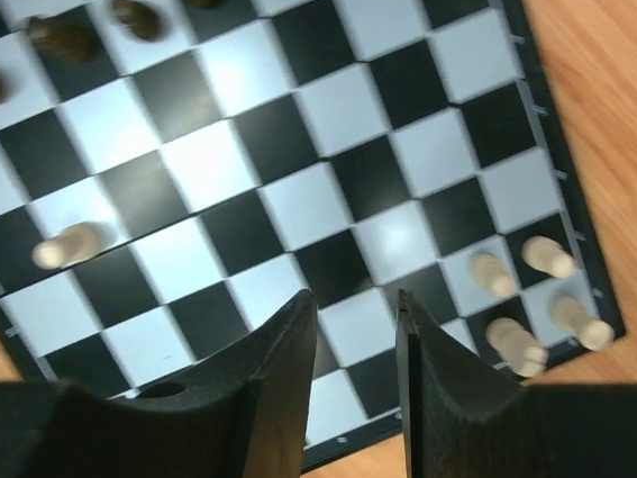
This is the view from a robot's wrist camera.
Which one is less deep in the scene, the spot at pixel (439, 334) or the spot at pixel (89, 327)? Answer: the spot at pixel (439, 334)
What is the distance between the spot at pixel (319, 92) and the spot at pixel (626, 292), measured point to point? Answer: 7.5 inches
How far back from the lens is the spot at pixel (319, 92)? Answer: 8.3 inches
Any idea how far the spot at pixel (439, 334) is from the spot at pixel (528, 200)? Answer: 5.6 inches
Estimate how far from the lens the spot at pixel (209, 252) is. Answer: 8.9 inches
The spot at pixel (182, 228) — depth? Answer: 8.8 inches
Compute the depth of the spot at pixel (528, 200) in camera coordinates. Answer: 8.6 inches
